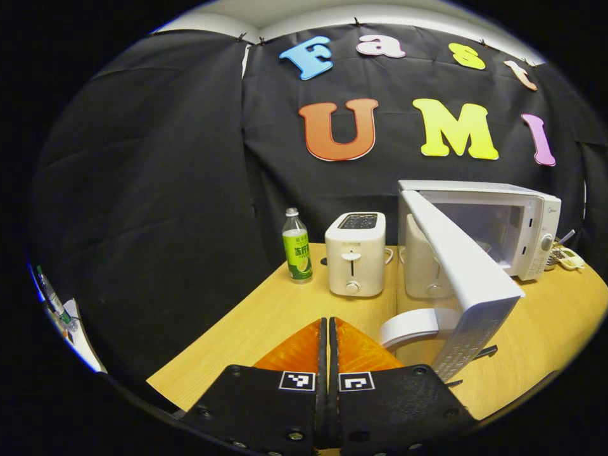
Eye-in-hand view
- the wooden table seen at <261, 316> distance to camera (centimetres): 37
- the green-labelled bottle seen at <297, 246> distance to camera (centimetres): 45
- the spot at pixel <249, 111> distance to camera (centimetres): 71
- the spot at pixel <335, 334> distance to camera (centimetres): 11
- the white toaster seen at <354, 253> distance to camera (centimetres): 36
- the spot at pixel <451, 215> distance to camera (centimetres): 31
